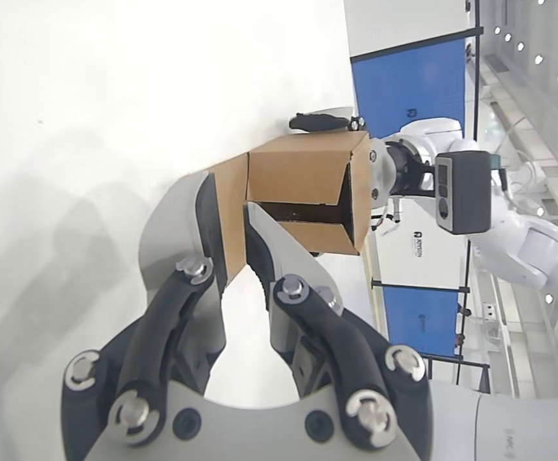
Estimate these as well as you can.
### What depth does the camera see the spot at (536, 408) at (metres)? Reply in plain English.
0.447 m, roughly.

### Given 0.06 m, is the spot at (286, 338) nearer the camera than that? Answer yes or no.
no

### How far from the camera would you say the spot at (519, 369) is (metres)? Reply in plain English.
The depth is 5.084 m.

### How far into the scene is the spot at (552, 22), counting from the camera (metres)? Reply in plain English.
Looks like 4.768 m.

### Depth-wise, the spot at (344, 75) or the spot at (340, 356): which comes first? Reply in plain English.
The spot at (340, 356) is closest.

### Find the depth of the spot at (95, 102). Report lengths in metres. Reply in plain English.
The depth is 0.116 m.

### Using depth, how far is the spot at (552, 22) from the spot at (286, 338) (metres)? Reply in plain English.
It comes to 7.315 m.

